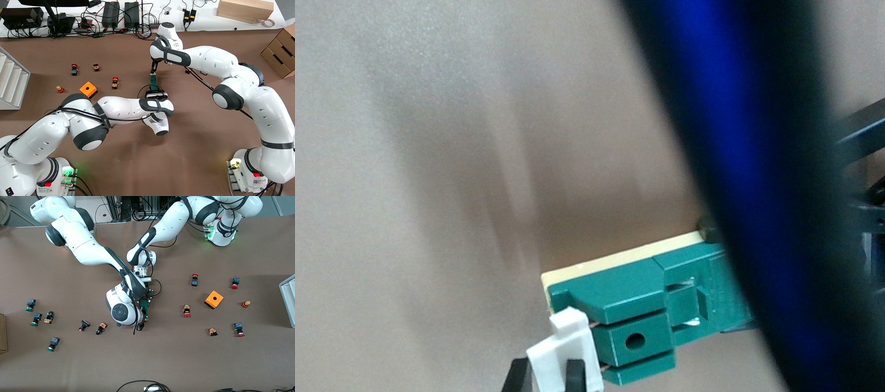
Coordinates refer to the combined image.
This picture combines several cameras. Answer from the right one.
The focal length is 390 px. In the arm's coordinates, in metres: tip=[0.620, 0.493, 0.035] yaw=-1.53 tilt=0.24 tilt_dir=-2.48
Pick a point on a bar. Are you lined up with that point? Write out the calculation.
Bar: pixel (568, 353)
Going straight down, the gripper lands at: (548, 386)
Offset right in the picture: about 0.009 m
Offset up in the picture: about 0.017 m
Picture right, in the arm's axes = (cos(yaw), sin(yaw)) = (cos(-1.53), sin(-1.53)) = (0.041, -0.999)
Picture up, in the arm's axes = (-sin(yaw), cos(yaw)) = (0.999, 0.041)
Move = offset right * picture right + offset up * picture up = 0.009 * (0.041, -0.999) + 0.017 * (0.999, 0.041) = (0.017, -0.008) m
Target = tip + move = (0.620, 0.493) + (0.017, -0.008) = (0.637, 0.485) m
Distance to move = sqrt(0.017^2 + (-0.008)^2) = 0.019 m
Lined up (within 0.02 m)? 0.019 < 0.02, so yes
